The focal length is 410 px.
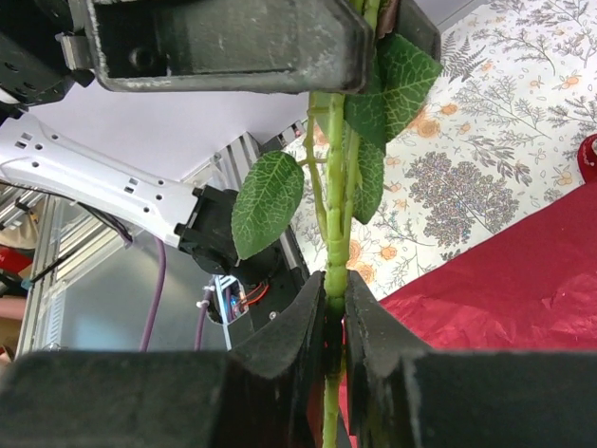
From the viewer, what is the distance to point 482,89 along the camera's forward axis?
20.62 inches

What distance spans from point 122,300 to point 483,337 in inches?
23.02

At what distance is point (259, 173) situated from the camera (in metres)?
0.117

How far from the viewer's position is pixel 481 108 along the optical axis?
0.509 meters

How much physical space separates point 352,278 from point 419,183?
40.6 cm

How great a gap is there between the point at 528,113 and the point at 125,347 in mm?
655

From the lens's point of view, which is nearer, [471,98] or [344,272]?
[344,272]

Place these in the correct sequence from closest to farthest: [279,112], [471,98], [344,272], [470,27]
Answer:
[344,272] < [471,98] < [470,27] < [279,112]

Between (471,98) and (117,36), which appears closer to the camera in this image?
(117,36)

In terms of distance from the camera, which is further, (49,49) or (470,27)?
(470,27)

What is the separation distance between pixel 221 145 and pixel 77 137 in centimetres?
23.2

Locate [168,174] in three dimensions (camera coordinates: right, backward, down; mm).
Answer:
(-242, -800, -94)

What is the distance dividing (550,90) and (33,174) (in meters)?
0.577

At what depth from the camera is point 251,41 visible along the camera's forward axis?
9.8 centimetres

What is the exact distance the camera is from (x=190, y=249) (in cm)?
46.7

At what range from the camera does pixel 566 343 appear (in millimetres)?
332

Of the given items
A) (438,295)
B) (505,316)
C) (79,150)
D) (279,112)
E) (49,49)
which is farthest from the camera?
(279,112)

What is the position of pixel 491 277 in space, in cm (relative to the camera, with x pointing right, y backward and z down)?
(19.3, -39.2, 5.4)

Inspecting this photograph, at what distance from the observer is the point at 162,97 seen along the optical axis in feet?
2.272

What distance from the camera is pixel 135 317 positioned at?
678 mm

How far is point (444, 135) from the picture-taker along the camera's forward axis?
522 mm

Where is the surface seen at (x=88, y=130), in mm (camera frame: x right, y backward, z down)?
(-338, -700, -152)

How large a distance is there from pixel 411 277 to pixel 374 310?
0.365 meters
